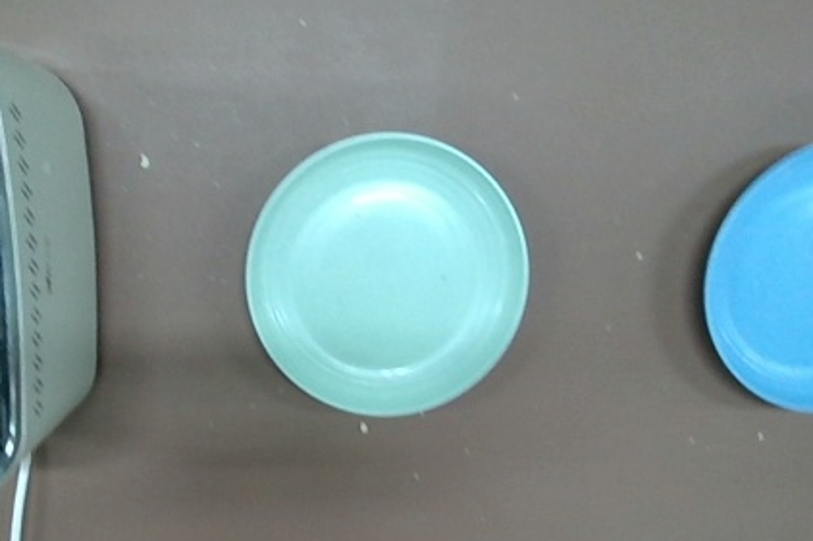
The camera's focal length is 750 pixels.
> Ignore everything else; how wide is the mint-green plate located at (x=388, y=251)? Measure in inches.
The mint-green plate located at (x=388, y=251): about 7.8 in.
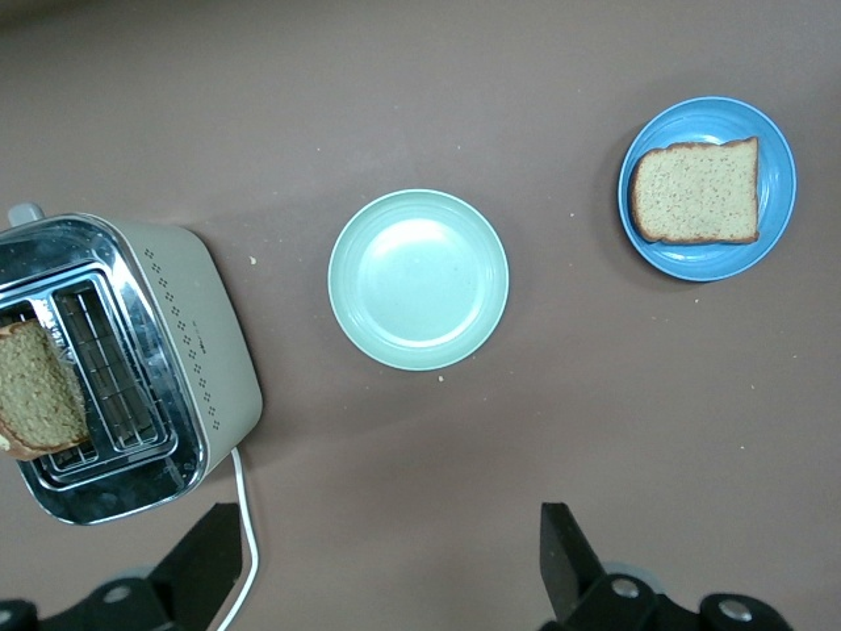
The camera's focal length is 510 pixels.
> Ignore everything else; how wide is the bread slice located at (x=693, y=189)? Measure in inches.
The bread slice located at (x=693, y=189): about 5.4 in.
